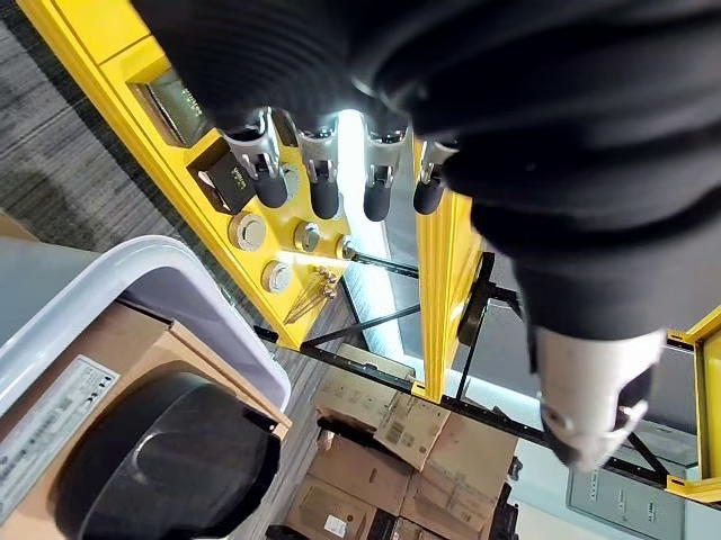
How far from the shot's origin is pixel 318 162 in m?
0.163

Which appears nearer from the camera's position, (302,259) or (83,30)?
(83,30)

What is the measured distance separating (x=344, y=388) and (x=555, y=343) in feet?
5.957

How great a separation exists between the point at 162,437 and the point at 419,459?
1457 millimetres

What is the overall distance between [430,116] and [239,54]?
0.041m

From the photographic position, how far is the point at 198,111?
0.553 meters

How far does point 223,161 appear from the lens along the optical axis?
0.623 metres

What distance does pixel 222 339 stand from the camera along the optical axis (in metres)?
0.438

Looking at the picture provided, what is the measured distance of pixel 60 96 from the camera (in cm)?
58.4

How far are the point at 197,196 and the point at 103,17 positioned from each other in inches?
10.47

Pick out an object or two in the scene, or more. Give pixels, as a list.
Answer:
- plastic box (135, 276)
- cardboard sheet (147, 366)
- white label (55, 423)
- cardboard cartons (390, 434)
- shelf (124, 96)

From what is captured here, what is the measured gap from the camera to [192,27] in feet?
0.212

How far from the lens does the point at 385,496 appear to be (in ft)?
6.051

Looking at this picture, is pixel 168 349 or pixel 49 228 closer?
pixel 168 349

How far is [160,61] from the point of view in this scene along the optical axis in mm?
511

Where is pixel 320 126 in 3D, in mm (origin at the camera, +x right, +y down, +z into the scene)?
(-18, -62, 134)

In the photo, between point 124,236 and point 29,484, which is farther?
point 124,236

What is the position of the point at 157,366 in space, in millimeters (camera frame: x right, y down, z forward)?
(-187, 69, 313)
